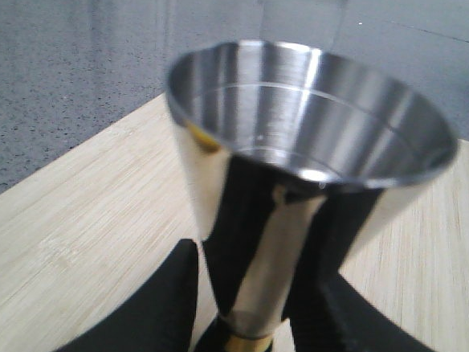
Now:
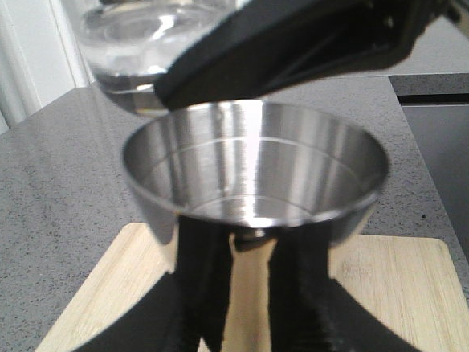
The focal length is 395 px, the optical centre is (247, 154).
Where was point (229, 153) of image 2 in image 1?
moved
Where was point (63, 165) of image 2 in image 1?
[144, 11]
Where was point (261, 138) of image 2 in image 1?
moved
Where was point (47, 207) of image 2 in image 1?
[129, 36]
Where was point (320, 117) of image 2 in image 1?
moved
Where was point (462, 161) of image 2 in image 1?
out of view
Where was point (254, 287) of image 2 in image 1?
moved
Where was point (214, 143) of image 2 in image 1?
moved
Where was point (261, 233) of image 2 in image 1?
moved
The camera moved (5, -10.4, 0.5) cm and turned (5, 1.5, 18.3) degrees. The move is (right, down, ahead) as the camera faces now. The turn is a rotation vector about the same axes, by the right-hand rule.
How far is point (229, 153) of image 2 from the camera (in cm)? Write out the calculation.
Match in image 1: it moved, so can't triangulate
Depth ≈ 11.8 cm
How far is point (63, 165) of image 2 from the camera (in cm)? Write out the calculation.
Match in image 1: (144, 11)
Lens distortion: small
Corrected for the turn = (144, 11) rotated by (-5, -1.5, -18.3) degrees = (102, 87)
Disparity in y = 87 - 165 = -78 px
Pixels from centre = 87 - 154 = -67 px
Depth = (focal length × move down - pixels from centre × move ahead) / disparity = (395 × (-10.4) - (-67) × 0.5) / (-78) = (-4108 - (-33.5)) / (-78) = -4074.5 / (-78) = 52.2 cm
